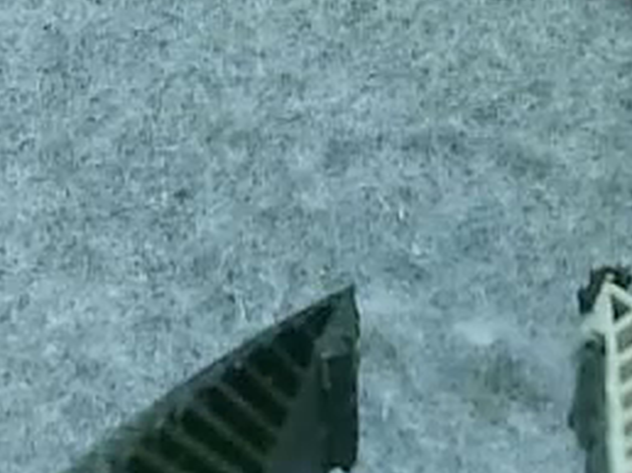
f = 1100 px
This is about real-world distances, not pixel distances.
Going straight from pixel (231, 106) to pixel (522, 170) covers 0.051 metres.
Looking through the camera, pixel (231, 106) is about 0.187 metres away.
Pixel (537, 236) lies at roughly 0.164 metres from the camera.
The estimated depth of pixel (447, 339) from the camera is 0.165 metres.
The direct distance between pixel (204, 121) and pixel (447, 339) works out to 0.057 metres.
